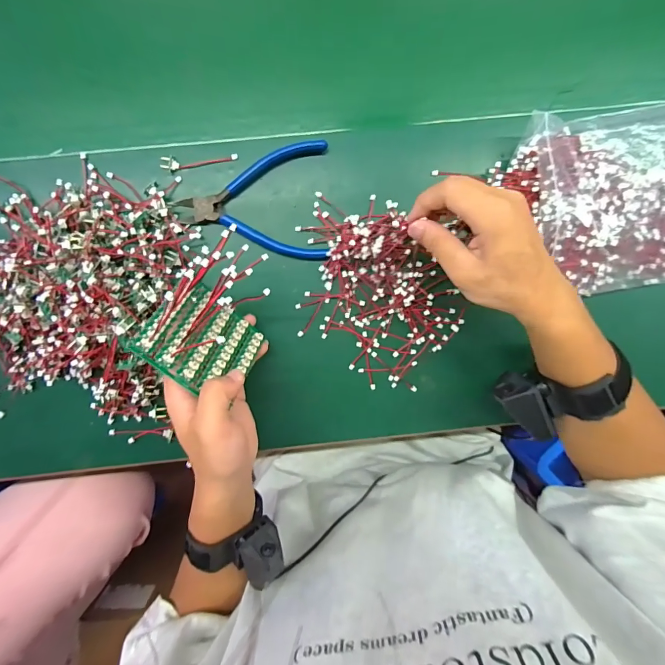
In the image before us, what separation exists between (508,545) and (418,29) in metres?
0.536

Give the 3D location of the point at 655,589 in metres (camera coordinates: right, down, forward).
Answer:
(0.204, 0.162, 0.239)

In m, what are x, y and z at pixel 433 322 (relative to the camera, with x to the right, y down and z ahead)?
(0.098, -0.010, 0.368)

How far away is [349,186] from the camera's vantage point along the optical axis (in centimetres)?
35.3

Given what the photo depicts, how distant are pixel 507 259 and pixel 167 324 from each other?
240 mm

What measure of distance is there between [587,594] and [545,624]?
1.93 inches

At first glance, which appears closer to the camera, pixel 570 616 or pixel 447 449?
pixel 570 616

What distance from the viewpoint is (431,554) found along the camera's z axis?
0.969ft

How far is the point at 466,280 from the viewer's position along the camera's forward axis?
27.6 cm

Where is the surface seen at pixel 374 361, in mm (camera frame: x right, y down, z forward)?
(41, 28, 371)

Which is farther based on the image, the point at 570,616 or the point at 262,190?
the point at 262,190

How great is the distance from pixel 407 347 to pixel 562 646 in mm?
233

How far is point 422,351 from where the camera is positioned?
37.0 cm

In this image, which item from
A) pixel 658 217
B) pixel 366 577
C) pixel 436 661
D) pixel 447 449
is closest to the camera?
pixel 436 661

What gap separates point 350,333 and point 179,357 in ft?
0.524

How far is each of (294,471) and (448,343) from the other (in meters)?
0.290

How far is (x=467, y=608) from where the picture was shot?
0.249 meters

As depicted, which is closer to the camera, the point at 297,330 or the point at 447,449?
the point at 297,330

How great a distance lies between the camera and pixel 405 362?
1.221 feet

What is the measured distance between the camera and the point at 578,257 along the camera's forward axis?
13.37 inches

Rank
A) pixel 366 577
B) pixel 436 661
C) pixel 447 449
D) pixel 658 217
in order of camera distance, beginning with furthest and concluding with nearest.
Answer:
pixel 447 449
pixel 658 217
pixel 366 577
pixel 436 661

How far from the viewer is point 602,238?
326mm

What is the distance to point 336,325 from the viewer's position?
1.203 feet
